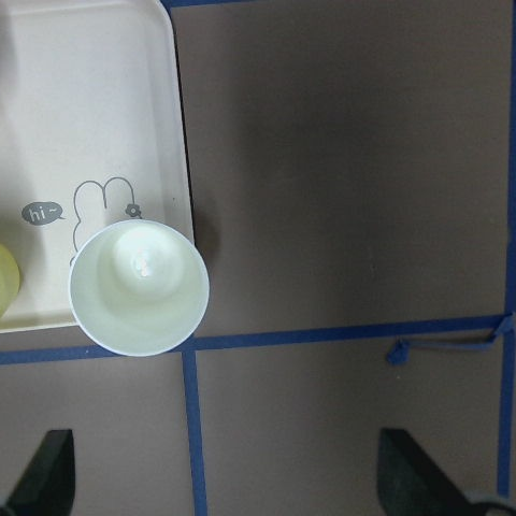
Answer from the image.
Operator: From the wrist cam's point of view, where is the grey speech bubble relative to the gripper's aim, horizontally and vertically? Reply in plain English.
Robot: Adjust 0.120 m to the left and 0.068 m up.
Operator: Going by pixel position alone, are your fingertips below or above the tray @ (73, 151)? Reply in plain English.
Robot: The fingertips appear below the tray @ (73, 151) in the image.
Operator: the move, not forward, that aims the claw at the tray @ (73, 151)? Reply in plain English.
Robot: Needs 0.095 m to the left and 0.111 m up to point at the tray.
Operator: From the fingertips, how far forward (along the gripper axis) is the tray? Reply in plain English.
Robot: Looks like 0.194 m.
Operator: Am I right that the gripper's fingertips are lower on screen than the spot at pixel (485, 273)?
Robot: Yes.
